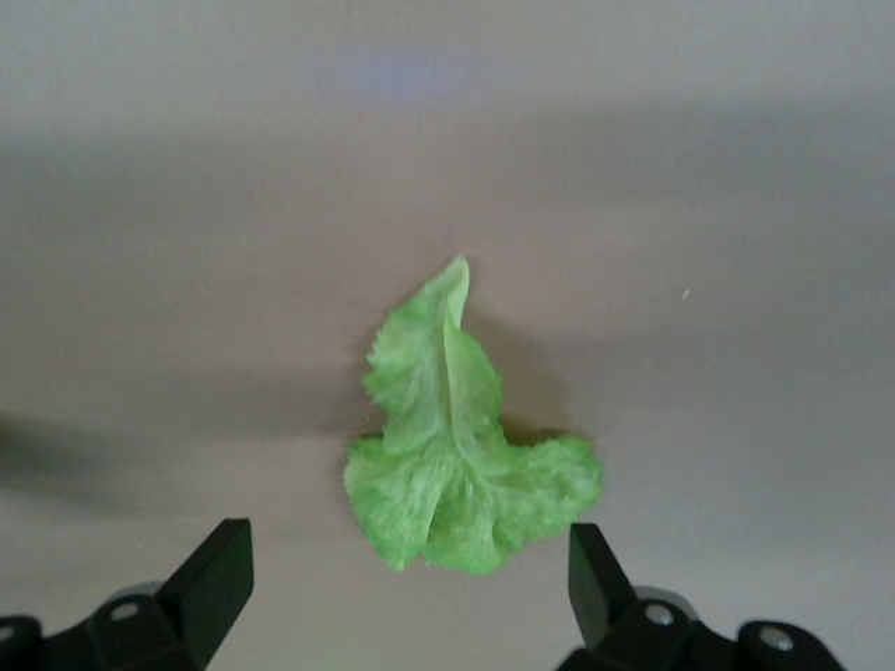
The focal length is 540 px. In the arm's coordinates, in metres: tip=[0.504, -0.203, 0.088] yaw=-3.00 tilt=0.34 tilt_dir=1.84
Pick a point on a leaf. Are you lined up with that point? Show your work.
Leaf: pixel (439, 488)
Where the gripper would land: (415, 396)
Error right in the image: about 0.009 m
Error up in the image: about -0.048 m
Image right, in the arm's axes = (cos(yaw), sin(yaw)) = (cos(-3.00), sin(-3.00)) = (-0.990, -0.141)
Image up, in the arm's axes = (-sin(yaw), cos(yaw)) = (0.141, -0.990)
Move = error right * image right + error up * image up = 0.009 * (-0.990, -0.141) + (-0.048) * (0.141, -0.990) = (-0.016, 0.046) m
New position = tip + move = (0.504, -0.203) + (-0.016, 0.046) = (0.488, -0.157) m
Distance to move = sqrt((-0.016)^2 + 0.046^2) = 0.049 m
Lined up (within 0.02 m)? 0.049 >= 0.02, so no
